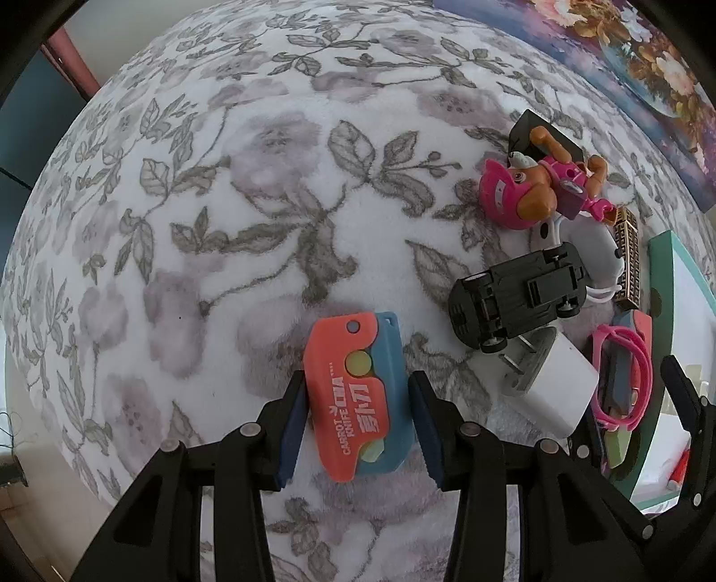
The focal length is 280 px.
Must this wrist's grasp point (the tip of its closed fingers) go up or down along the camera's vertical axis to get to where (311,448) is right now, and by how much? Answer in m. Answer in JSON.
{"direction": "down", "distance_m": 0.033}

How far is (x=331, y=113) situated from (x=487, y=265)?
13.6 cm

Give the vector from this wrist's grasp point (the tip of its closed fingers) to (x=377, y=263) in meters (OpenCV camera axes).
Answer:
(0.010, -0.056, 0.001)

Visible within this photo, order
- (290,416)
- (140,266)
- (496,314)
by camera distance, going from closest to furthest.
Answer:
(290,416) → (496,314) → (140,266)

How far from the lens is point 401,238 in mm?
134

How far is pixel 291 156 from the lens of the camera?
14.2cm

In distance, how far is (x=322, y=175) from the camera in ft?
0.457

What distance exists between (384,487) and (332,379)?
6.7 cm

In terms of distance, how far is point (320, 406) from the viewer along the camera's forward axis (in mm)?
102

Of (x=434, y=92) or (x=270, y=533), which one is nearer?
(x=270, y=533)

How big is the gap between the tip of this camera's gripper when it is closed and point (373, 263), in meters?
0.057

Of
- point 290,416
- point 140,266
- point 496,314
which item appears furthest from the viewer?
point 140,266

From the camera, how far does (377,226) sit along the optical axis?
5.31 inches

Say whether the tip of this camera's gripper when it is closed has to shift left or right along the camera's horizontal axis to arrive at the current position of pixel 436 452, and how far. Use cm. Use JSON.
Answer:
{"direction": "right", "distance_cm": 2.4}

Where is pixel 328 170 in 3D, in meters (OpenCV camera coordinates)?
(-0.016, -0.077, 0.140)

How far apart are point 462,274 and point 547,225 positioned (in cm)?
6.1

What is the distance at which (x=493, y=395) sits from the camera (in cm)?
12.2

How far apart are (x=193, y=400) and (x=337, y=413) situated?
8.3cm

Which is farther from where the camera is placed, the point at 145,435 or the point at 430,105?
the point at 430,105

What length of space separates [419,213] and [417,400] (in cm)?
9.3

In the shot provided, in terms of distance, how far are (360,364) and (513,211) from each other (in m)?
0.101

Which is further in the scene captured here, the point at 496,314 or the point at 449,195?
the point at 449,195

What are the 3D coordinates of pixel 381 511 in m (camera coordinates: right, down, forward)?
(0.013, 0.105, 0.113)

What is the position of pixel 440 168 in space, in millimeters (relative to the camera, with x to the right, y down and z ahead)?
(49, -81, 141)

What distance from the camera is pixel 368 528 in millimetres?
111

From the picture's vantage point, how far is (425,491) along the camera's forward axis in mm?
115

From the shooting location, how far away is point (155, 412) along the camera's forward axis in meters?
0.121
